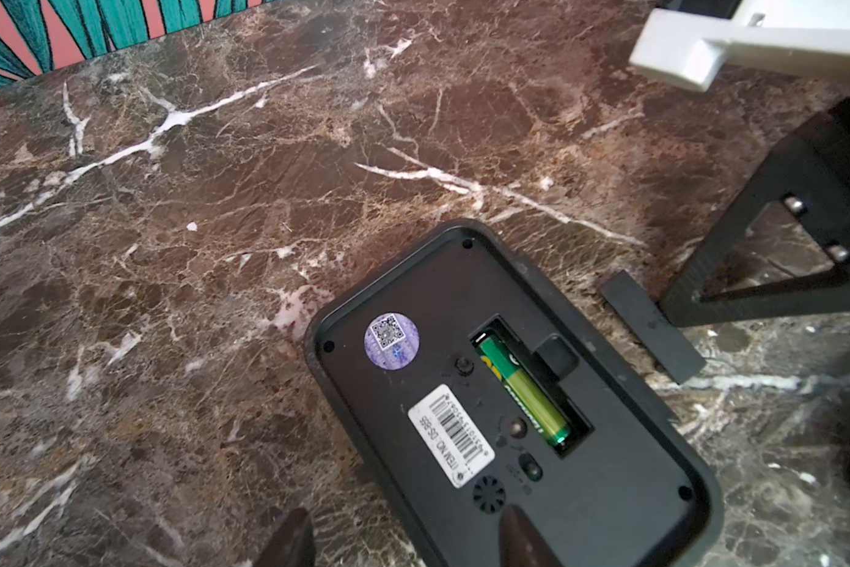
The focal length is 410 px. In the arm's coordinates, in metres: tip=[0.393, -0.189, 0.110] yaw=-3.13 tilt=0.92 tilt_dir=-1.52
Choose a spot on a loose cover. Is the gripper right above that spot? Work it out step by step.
Loose cover: at (651, 325)
Going straight down, the gripper lands at: (411, 521)
Gap right in the image: about 0.119 m
Gap up in the image: about 0.080 m
Image right, in the arm's axes = (cos(yaw), sin(yaw)) = (cos(-3.13), sin(-3.13)) = (-1.000, -0.012)
Image up, in the arm's axes = (-sin(yaw), cos(yaw)) = (0.012, -1.000)
Move = gap right * image right + gap up * image up = 0.119 * (-1.000, -0.012) + 0.080 * (0.012, -1.000) = (-0.118, -0.081) m
Target = tip + move = (0.393, -0.189) + (-0.118, -0.081) = (0.275, -0.270) m
Distance to move = sqrt((-0.118)^2 + (-0.081)^2) = 0.143 m
Lined up (within 0.02 m)? 0.143 >= 0.02, so no
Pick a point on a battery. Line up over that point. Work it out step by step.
Battery: at (523, 392)
Going straight down, the gripper lands at: (411, 521)
Gap right in the image: about 0.047 m
Gap up in the image: about 0.044 m
Image right, in the arm's axes = (cos(yaw), sin(yaw)) = (cos(-3.13), sin(-3.13)) = (-1.000, -0.012)
Image up, in the arm's axes = (-sin(yaw), cos(yaw)) = (0.012, -1.000)
Move = gap right * image right + gap up * image up = 0.047 * (-1.000, -0.012) + 0.044 * (0.012, -1.000) = (-0.046, -0.045) m
Target = tip + move = (0.393, -0.189) + (-0.046, -0.045) = (0.347, -0.234) m
Distance to move = sqrt((-0.046)^2 + (-0.045)^2) = 0.064 m
Already lined up (within 0.02 m)? 0.064 >= 0.02, so no
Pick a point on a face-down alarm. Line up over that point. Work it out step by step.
Face-down alarm: at (605, 490)
Going straight down, the gripper lands at: (411, 521)
Gap right in the image: about 0.071 m
Gap up in the image: about 0.009 m
Image right, in the arm's axes = (cos(yaw), sin(yaw)) = (cos(-3.13), sin(-3.13)) = (-1.000, -0.012)
Image up, in the arm's axes = (-sin(yaw), cos(yaw)) = (0.012, -1.000)
Move = gap right * image right + gap up * image up = 0.071 * (-1.000, -0.012) + 0.009 * (0.012, -1.000) = (-0.071, -0.010) m
Target = tip + move = (0.393, -0.189) + (-0.071, -0.010) = (0.322, -0.199) m
Distance to move = sqrt((-0.071)^2 + (-0.010)^2) = 0.072 m
Already lined up (within 0.02 m)? 0.072 >= 0.02, so no
